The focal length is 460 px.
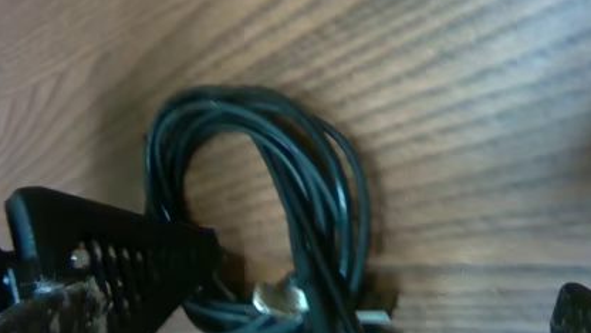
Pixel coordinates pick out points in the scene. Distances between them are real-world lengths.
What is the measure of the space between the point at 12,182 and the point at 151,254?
220 mm

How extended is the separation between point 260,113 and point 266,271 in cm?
7.2

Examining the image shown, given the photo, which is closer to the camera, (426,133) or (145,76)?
(426,133)

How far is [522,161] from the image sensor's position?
0.142m

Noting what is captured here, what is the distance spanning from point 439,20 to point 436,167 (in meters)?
0.051

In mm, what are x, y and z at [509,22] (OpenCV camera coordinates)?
(68, -46, 139)

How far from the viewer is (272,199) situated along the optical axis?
20.2 cm

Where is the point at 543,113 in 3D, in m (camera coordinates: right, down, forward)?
(0.077, -0.016, 0.136)

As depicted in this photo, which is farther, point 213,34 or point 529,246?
point 213,34

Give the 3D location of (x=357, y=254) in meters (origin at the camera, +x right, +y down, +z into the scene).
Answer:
(0.023, 0.032, 0.171)

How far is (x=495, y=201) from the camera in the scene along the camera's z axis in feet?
0.485

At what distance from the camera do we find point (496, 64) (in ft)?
0.468

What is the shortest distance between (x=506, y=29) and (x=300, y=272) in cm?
10.8

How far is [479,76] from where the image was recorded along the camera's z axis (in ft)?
0.479

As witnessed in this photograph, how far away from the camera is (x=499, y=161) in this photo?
0.478 ft

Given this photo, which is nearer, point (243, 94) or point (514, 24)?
point (514, 24)

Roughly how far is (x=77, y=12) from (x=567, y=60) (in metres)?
0.260

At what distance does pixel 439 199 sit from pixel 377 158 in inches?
1.09

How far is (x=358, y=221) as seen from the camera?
0.573 ft

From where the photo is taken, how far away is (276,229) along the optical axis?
0.666 feet

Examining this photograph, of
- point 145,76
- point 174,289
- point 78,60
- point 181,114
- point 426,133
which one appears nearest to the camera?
point 426,133

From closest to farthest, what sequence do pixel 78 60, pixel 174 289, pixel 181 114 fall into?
pixel 174 289, pixel 181 114, pixel 78 60

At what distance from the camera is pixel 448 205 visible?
157mm
